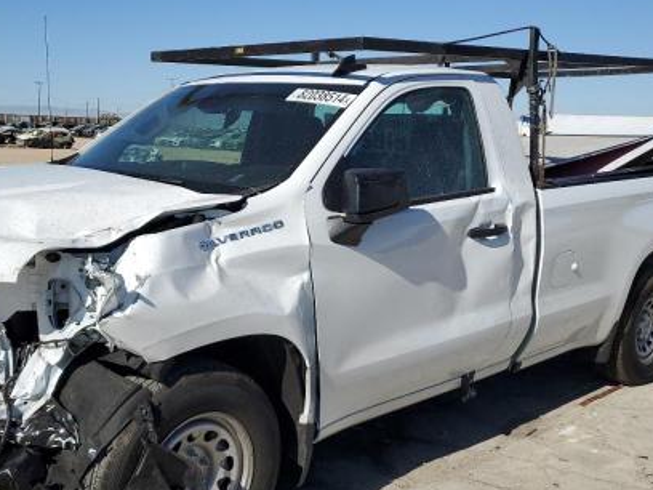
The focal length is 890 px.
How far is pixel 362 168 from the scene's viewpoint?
3813mm

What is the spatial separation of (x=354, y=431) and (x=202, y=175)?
2.00 metres

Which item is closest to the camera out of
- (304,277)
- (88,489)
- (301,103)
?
(88,489)

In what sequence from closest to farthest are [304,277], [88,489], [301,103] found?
[88,489]
[304,277]
[301,103]

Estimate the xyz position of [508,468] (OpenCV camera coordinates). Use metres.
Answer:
(0.99, 1.22, 4.87)

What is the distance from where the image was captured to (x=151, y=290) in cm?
308

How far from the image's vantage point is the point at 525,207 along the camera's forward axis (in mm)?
4869

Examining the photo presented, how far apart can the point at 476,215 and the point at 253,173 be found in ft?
4.04

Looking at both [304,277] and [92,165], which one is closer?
[304,277]

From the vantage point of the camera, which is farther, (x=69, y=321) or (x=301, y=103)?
(x=301, y=103)

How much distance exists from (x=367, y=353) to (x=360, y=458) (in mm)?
1124

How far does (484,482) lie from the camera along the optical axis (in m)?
4.65

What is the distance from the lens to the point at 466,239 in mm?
4473

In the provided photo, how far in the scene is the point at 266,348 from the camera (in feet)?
12.0

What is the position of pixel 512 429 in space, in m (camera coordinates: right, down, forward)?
(1.15, 1.14, 5.51)

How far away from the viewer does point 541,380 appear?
6.61 meters

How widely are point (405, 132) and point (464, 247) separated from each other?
64 centimetres

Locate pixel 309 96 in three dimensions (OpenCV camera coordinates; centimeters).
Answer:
(-8, -71, 433)

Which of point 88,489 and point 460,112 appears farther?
point 460,112

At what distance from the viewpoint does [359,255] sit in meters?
3.90

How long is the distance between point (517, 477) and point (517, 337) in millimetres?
756

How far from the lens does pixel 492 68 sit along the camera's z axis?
21.1 ft

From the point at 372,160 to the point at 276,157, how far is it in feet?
1.47
